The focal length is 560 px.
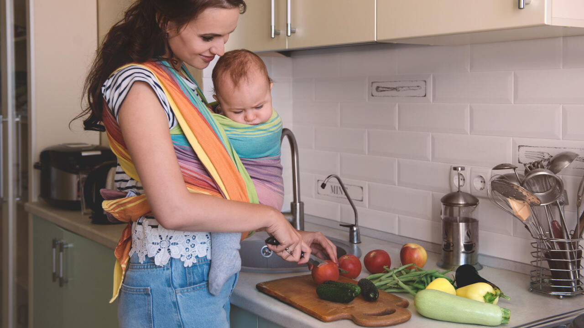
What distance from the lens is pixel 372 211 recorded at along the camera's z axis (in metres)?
1.96

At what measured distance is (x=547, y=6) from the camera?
104 centimetres

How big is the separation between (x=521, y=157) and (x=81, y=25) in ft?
6.58

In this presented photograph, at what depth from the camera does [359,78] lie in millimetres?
1973

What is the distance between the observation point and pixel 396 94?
1.84 meters

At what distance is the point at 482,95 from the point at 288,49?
0.58 metres

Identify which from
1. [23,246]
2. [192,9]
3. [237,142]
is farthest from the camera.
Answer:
[23,246]

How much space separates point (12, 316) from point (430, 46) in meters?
2.27

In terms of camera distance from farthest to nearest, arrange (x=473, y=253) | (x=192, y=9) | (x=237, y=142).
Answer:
(x=473, y=253)
(x=237, y=142)
(x=192, y=9)

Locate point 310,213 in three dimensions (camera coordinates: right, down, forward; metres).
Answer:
(0.08, 0.20, 2.23)

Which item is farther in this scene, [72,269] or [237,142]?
[72,269]

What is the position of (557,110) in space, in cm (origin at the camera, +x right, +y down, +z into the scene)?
(67, -14, 142)

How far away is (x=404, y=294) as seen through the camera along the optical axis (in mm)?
1357

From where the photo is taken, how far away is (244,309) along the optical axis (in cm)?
138

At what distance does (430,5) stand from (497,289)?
65 cm

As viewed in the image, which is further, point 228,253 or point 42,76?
point 42,76

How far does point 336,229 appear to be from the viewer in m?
2.09

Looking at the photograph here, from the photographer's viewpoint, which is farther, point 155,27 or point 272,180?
point 272,180

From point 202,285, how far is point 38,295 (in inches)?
65.3

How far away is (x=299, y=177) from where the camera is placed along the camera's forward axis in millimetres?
1996

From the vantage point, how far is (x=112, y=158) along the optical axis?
239cm

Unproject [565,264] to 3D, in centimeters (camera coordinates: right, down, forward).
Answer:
(64, 24, 131)

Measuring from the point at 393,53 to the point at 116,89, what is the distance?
3.44ft
